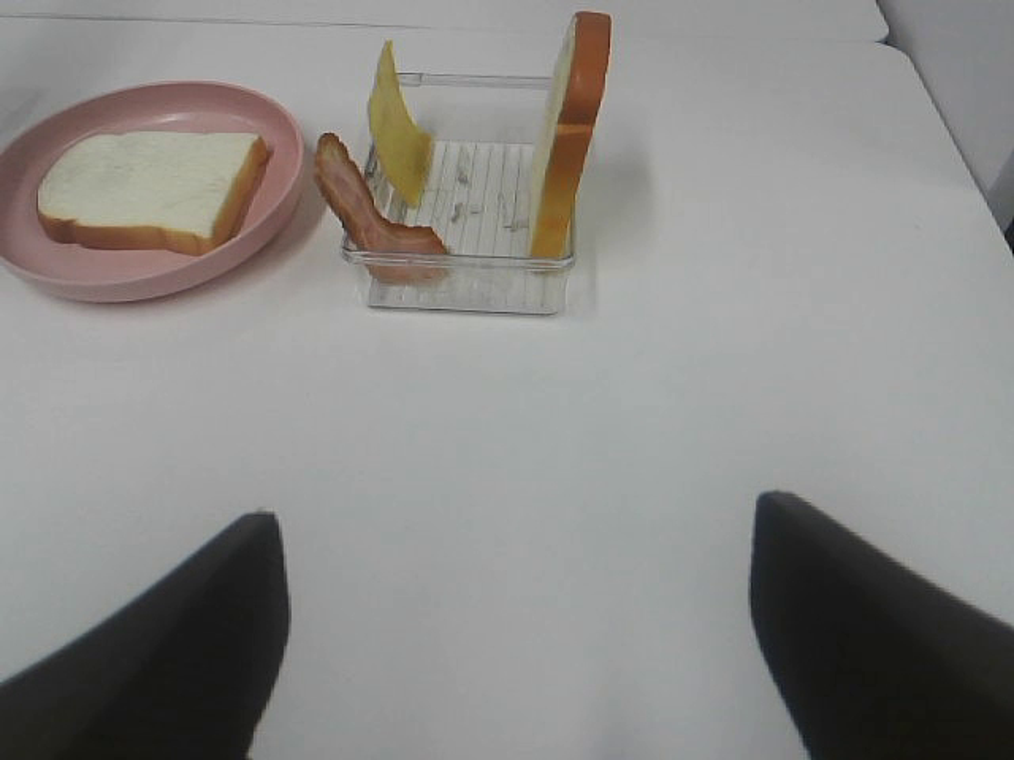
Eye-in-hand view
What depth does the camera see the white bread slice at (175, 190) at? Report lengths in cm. 50.7 cm.
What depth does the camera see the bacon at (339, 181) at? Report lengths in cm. 43.7 cm.
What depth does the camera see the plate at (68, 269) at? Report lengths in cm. 49.2 cm.
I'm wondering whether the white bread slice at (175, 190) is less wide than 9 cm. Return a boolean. False
